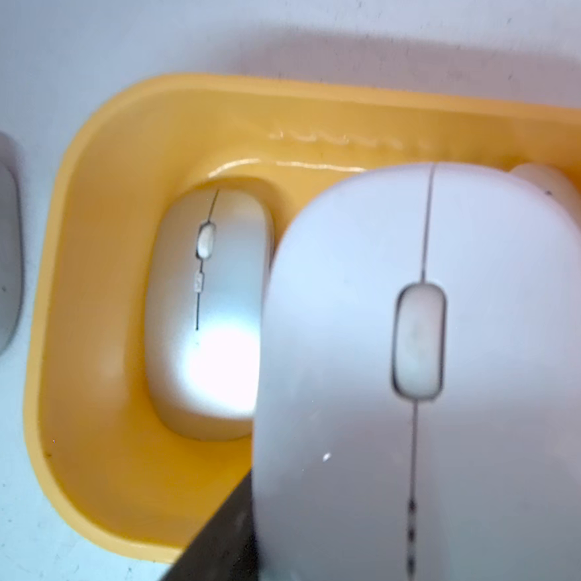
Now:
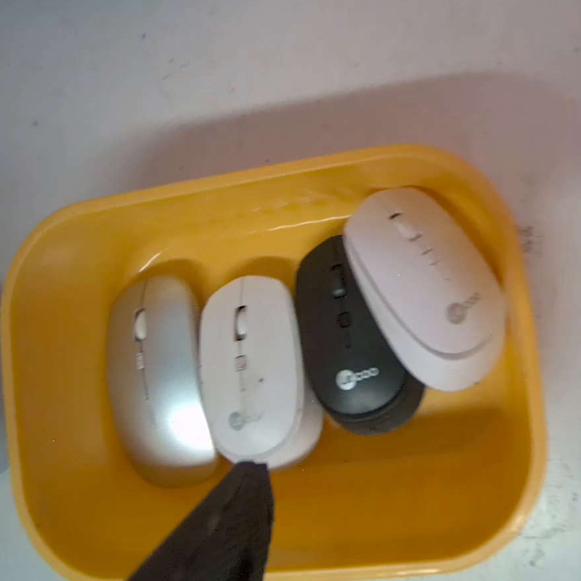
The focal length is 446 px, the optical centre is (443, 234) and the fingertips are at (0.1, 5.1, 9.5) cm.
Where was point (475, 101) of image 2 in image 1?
out of view
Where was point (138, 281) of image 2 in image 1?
[206, 188]
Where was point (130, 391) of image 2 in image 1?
[175, 316]
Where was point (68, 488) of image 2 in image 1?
[81, 415]
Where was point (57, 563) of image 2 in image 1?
[62, 504]
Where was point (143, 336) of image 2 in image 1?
[205, 255]
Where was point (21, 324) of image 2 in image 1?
[73, 201]
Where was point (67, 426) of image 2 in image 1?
[93, 340]
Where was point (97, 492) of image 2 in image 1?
[110, 427]
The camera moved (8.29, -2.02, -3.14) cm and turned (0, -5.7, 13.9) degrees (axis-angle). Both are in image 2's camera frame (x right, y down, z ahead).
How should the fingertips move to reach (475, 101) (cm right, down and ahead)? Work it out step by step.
Same point in image 1: out of view, so can't triangulate
Depth: about 25.3 cm
Right of the camera: about 1.9 cm
Down from the camera: about -7.1 cm
From the fingertips = (right, down, depth) - fingertips = (1.9, -7.1, 25.3) - (0.1, 5.1, 9.5) = (1.8, -12.2, 15.8) cm
Between the fingers? no
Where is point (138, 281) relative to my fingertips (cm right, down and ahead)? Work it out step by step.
Same point in image 1: (206, 188)
Lens distortion: small
Corrected for the turn = (206, 188) rotated by (0, 5.7, -13.9) degrees = (256, 241)
Parallax in x = 256 - 138 = 118 px
Pixels from centre = 256 - 443 = -187 px
Depth = (focal length * move right - pixels from centre * move ahead) / parallax = (446 * 8.29 - (-187) * (-3.14)) / 118 = (3697.34 - 587.18) / 118 = 3110.16 / 118 = 26.4 cm
Right of the camera: about -18.0 cm
Down from the camera: about 2.6 cm
From the fingertips = (right, down, depth) - fingertips = (-18.0, 2.6, 26.4) - (0.1, 5.1, 9.5) = (-18.1, -2.5, 16.9) cm
Between the fingers? no
